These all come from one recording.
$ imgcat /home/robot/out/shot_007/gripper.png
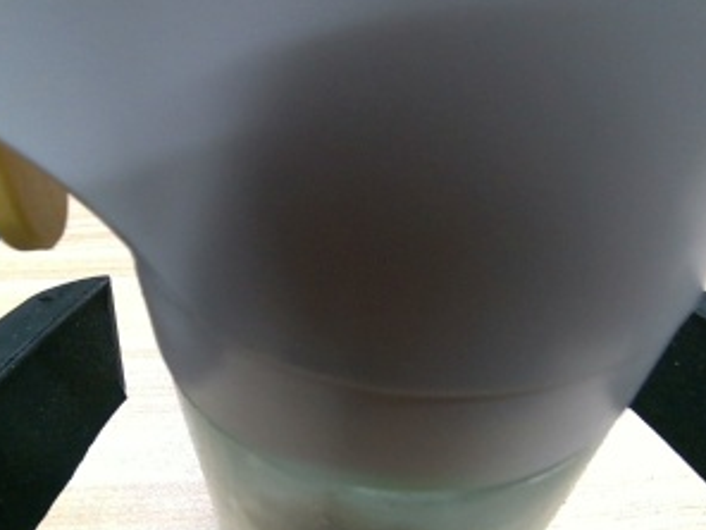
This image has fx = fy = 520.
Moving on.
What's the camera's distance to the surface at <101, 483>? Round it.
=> 18 centimeters
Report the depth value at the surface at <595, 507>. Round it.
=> 18 centimeters
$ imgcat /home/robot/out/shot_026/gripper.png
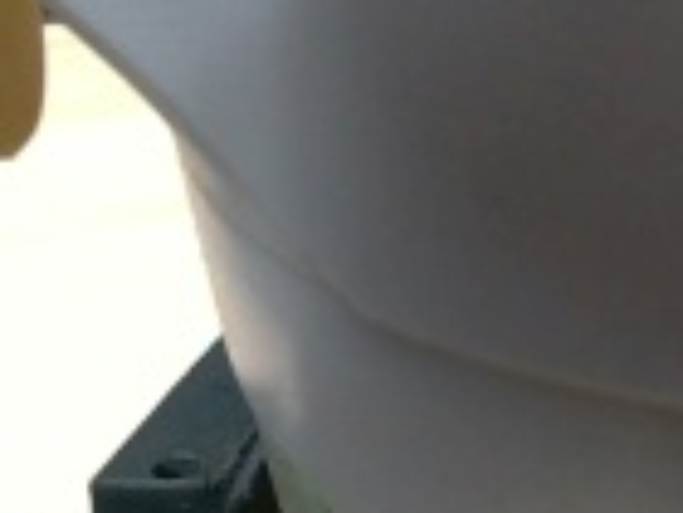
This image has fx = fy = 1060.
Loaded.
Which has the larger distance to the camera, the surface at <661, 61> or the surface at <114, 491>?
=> The surface at <114, 491>
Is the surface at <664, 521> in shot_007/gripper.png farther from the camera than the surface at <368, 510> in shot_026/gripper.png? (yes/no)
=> Yes
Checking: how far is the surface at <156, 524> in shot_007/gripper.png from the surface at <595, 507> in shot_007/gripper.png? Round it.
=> 15 centimeters
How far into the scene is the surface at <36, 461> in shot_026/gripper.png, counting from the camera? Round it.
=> 33 centimeters
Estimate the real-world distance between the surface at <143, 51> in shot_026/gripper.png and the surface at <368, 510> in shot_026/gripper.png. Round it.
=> 3 centimeters
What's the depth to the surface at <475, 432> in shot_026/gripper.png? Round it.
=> 5 centimeters
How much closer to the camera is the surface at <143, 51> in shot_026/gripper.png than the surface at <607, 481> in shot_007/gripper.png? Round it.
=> 14 centimeters
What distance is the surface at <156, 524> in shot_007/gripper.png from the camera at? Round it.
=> 17 centimeters
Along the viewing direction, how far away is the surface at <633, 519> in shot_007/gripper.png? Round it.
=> 18 centimeters
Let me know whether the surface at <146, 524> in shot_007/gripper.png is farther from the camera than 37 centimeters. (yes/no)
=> No
